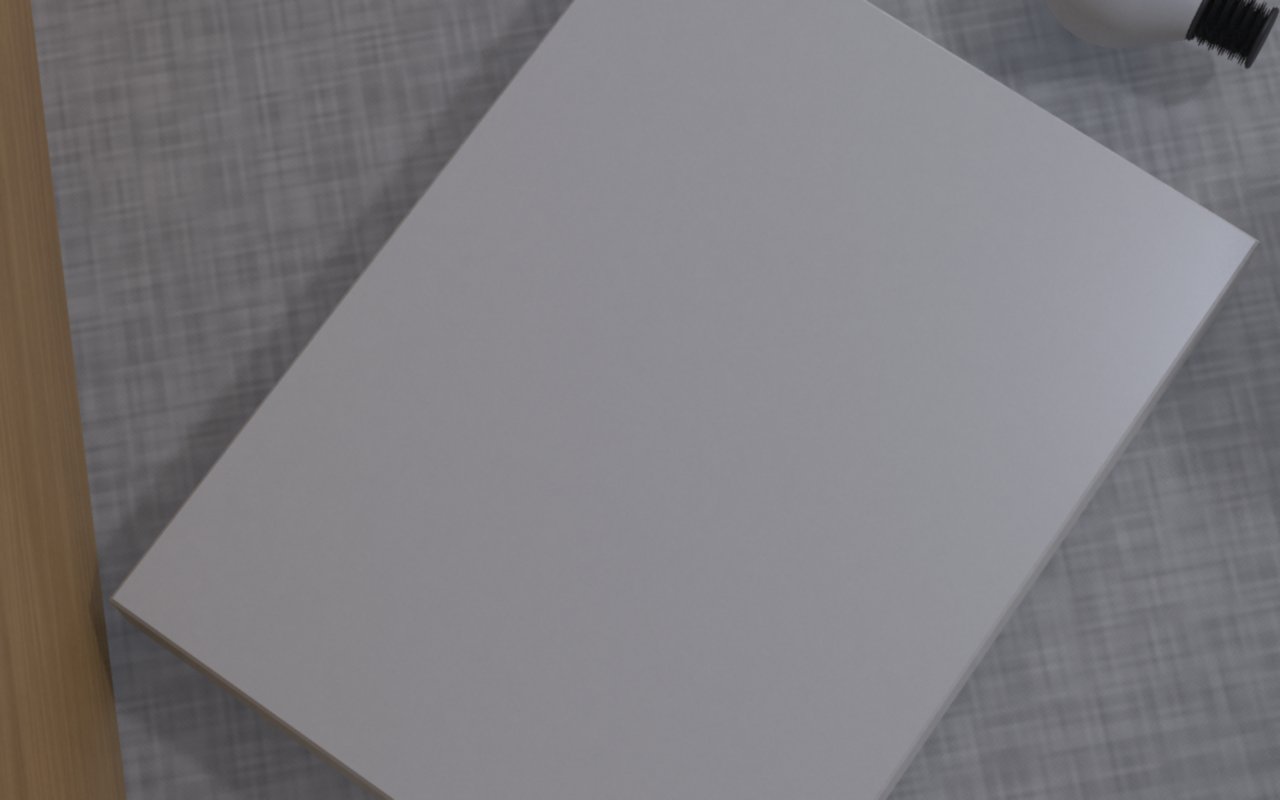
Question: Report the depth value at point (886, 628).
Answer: 64.4 cm

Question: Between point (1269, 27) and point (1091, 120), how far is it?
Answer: 4.9 cm

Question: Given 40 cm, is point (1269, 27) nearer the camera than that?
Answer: nope

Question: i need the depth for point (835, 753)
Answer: 63.6 cm

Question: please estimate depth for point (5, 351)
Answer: 62.0 cm

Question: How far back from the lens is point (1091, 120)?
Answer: 70.6 cm

